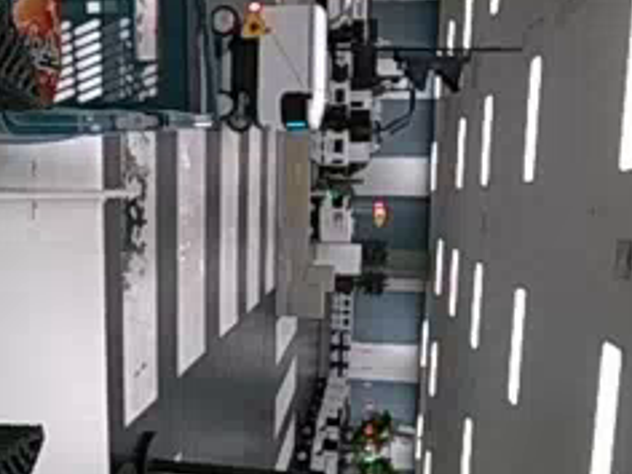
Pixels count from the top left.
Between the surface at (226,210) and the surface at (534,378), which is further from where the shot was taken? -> the surface at (534,378)
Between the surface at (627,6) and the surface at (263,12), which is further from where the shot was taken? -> the surface at (627,6)
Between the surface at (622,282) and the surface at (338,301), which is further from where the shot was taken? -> the surface at (338,301)
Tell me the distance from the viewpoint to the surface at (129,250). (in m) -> 2.51 metres
